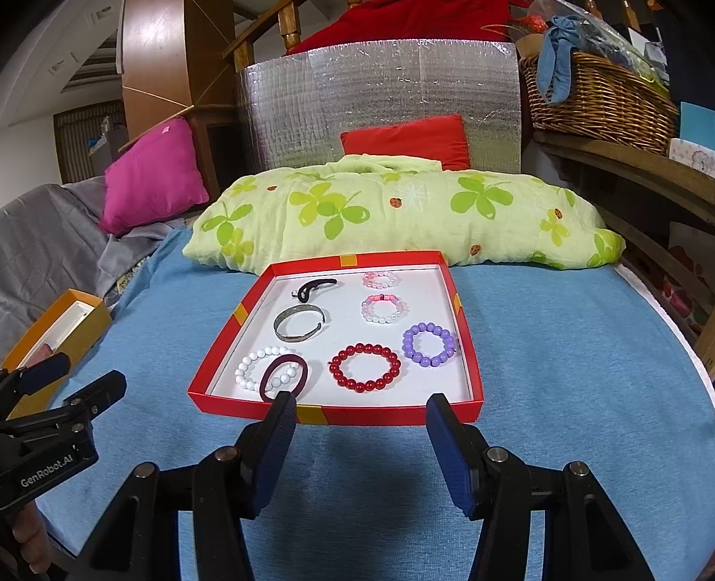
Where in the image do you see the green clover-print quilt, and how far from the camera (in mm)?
[401, 214], 437 mm

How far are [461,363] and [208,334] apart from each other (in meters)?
0.325

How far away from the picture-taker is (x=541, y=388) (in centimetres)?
22.3

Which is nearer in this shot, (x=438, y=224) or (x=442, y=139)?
(x=438, y=224)

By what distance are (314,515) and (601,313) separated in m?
0.420

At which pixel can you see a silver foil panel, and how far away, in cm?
[377,96], 84.1 cm

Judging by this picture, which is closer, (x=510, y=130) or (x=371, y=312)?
(x=371, y=312)

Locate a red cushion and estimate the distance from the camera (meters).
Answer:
(405,138), 0.850 meters

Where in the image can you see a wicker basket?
(599, 96)

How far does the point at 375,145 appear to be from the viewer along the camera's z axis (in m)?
0.882

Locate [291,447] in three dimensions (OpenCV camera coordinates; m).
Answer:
(-0.055, 0.128, 0.209)

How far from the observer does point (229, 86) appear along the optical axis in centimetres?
87.7

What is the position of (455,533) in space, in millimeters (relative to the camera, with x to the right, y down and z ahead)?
(65, 158, 133)

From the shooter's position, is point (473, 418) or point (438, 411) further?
point (473, 418)

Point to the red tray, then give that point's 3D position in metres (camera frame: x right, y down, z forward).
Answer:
(353, 415), at (-0.003, 0.098, 0.212)

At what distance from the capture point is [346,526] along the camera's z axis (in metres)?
0.149

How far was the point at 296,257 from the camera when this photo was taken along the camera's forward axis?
469 millimetres

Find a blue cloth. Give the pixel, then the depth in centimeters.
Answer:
(566, 366), 23.9 centimeters

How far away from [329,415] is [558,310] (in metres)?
0.315

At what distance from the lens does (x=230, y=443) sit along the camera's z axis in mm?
215

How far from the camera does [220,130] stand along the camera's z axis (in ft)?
2.919

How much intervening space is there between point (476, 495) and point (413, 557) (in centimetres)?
13.1

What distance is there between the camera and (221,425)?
0.232m
